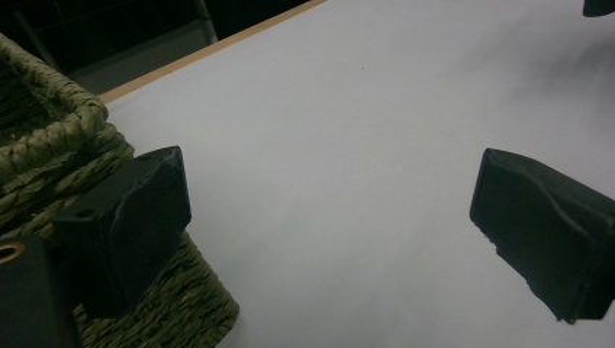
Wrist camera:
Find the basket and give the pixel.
column 44, row 145
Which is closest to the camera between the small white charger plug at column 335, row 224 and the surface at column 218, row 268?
No small white charger plug visible
